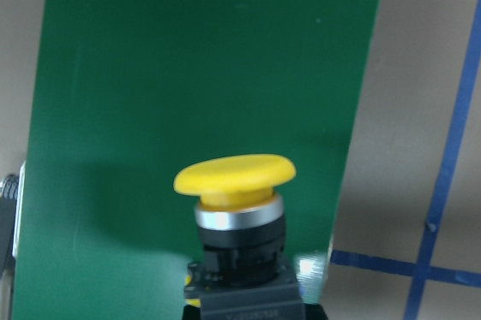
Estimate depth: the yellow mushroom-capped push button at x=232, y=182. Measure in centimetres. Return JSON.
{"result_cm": 12.8}
